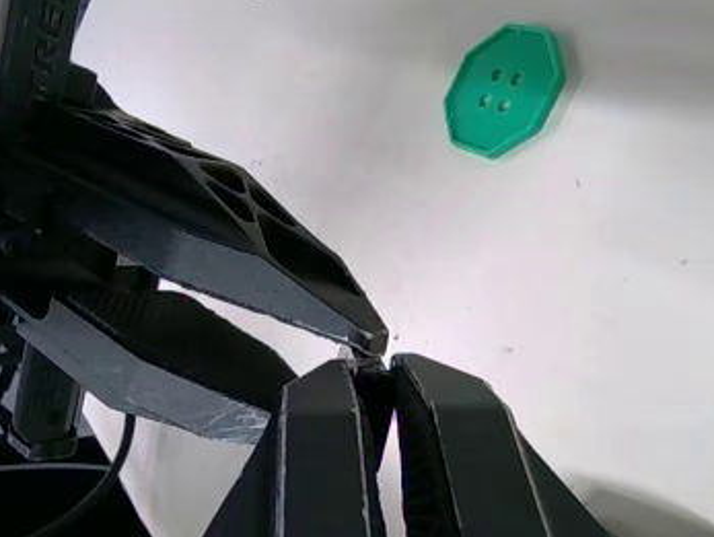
Pixel x=661, y=153 sits 24 cm from the camera.
The flat green disc at x=505, y=89 lies at roughly 28 cm from the camera.
Between pixel x=338, y=287 and the flat green disc at x=505, y=89, the distance is 18 cm.
Of pixel x=461, y=215 and pixel x=338, y=287, the camera is farther from pixel x=461, y=215.
Relative to the camera, pixel x=143, y=406 sits at a depth of 13 cm.
Of the pair pixel x=287, y=472 and pixel x=145, y=233, the one farther out is pixel x=145, y=233.
